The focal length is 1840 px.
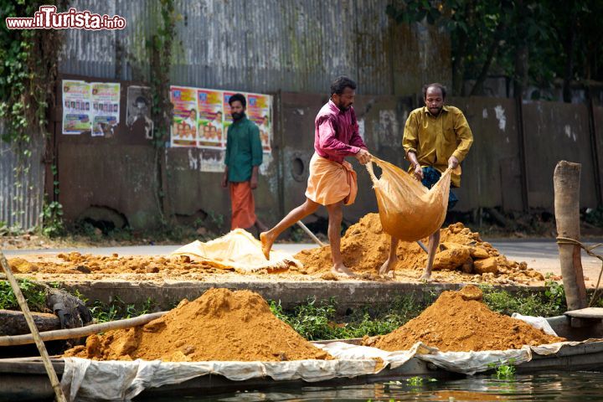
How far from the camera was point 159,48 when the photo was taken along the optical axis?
90.7ft

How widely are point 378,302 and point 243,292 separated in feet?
10.6

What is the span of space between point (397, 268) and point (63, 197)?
829 centimetres

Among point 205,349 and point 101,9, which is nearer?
point 205,349

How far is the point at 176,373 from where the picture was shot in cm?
1102

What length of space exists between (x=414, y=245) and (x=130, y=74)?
9042 millimetres

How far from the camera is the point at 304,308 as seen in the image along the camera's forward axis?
15078 mm

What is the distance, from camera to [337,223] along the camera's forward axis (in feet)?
56.0

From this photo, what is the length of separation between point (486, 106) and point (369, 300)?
56.3 feet

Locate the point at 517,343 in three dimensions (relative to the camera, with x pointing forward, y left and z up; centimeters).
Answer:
(1353, -158, -105)

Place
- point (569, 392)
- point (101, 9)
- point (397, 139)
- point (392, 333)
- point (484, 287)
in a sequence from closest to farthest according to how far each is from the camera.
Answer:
point (569, 392), point (392, 333), point (484, 287), point (101, 9), point (397, 139)

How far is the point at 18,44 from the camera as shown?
84.1ft

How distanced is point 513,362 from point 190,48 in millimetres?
16097

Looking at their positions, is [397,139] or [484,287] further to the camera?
[397,139]

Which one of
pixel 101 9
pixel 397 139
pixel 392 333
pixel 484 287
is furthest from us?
pixel 397 139

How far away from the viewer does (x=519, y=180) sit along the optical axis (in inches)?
1310

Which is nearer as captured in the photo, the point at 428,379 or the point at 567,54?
the point at 428,379

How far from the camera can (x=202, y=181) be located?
28.5 m

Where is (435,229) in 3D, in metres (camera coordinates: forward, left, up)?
(16.19, -1.17, -0.25)

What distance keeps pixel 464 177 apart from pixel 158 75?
706 cm

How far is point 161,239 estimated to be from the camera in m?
27.1

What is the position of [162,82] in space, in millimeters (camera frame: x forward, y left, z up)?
(27687, 2082, 1780)

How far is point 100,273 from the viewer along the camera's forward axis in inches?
628
